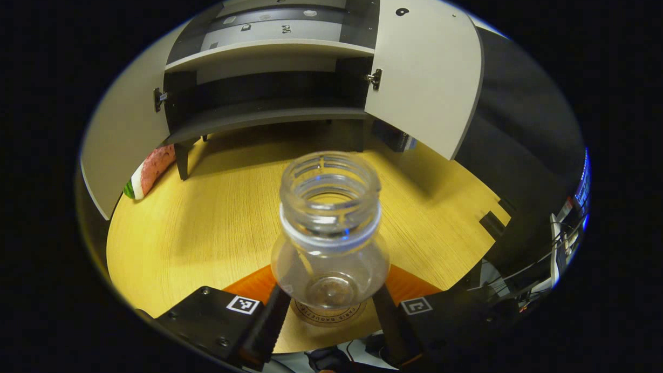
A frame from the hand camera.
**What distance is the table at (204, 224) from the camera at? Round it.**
21 cm

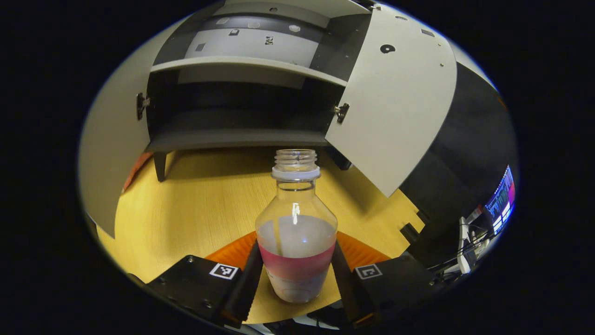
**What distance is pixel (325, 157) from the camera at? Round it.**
53 cm

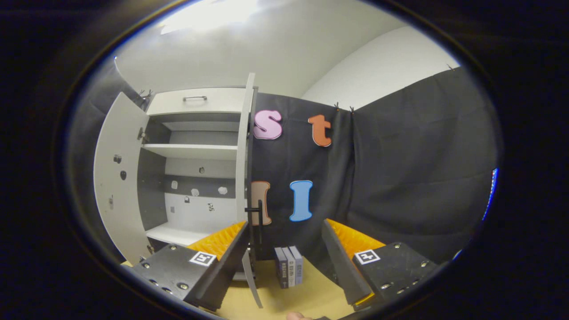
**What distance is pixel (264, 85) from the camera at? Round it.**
191 cm

